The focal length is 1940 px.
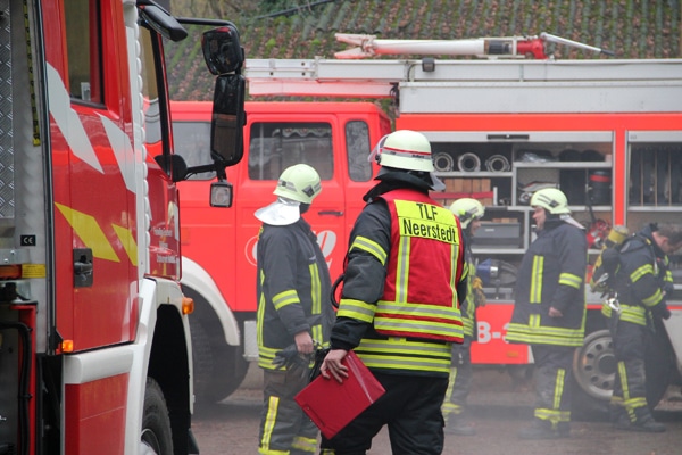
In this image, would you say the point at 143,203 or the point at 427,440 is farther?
the point at 427,440

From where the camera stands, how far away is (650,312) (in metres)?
15.4

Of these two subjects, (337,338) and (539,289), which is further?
(539,289)

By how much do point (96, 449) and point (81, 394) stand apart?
0.91ft

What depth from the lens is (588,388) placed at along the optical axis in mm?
15856

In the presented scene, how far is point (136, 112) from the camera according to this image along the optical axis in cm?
676

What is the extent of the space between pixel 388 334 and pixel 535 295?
7.28 meters

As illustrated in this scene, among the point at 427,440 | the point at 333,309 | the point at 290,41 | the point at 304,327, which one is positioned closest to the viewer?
the point at 427,440

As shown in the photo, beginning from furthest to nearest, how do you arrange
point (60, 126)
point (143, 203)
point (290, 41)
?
point (290, 41) → point (143, 203) → point (60, 126)

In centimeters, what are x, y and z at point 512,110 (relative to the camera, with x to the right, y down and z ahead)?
(141, -96, 1596)

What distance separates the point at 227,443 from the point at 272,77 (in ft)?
11.7

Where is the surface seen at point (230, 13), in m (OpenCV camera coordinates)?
(-1.79, -3.46, 31.29)

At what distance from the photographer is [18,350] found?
5.19m

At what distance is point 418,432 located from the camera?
323 inches

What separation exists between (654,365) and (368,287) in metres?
8.12

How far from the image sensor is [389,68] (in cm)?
1617

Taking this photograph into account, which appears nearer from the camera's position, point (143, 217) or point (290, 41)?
point (143, 217)

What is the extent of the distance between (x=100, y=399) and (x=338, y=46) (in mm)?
22498

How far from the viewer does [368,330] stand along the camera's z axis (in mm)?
8254

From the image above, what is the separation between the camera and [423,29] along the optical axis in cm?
2848

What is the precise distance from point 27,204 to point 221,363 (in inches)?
418

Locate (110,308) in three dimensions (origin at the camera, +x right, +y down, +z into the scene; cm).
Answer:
(-70, 25, 592)

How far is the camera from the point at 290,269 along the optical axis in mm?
11569
